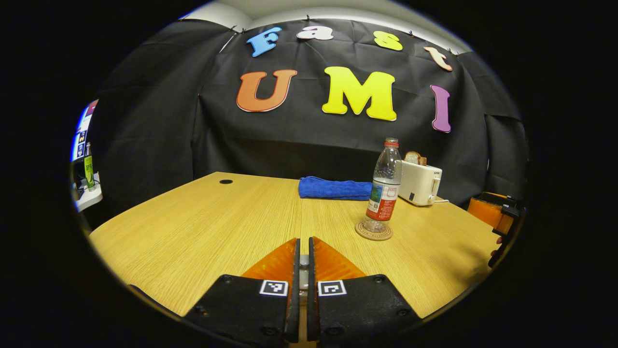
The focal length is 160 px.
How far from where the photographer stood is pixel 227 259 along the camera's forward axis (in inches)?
6.64

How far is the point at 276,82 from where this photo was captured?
62.2 centimetres

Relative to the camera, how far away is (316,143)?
0.624 m

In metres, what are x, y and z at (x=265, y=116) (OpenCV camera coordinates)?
(-0.196, -0.306, 0.634)

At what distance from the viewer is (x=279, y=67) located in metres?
0.610

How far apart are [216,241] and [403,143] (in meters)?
0.750

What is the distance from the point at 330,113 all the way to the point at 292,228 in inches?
21.44

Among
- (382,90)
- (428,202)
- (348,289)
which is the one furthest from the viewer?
(382,90)

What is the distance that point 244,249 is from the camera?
202mm

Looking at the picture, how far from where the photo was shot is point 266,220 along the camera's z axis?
30.7cm

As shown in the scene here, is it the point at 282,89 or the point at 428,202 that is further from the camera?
the point at 282,89

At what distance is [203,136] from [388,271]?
94.6 centimetres

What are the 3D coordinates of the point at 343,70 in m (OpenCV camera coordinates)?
(0.167, -0.575, 0.560)

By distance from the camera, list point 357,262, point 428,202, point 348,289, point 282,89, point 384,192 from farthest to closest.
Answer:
point 282,89 > point 428,202 > point 384,192 > point 357,262 > point 348,289

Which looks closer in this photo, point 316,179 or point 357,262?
point 357,262

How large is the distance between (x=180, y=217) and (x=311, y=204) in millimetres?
339

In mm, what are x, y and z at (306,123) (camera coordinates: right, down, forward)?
(-9, -252, 622)

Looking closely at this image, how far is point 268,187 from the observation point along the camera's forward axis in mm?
530

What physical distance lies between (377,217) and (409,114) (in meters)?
0.589

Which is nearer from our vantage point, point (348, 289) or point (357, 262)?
point (348, 289)

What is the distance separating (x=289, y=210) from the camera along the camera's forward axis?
0.373 meters

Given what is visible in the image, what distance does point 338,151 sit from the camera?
0.621m

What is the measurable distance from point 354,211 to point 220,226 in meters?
0.327
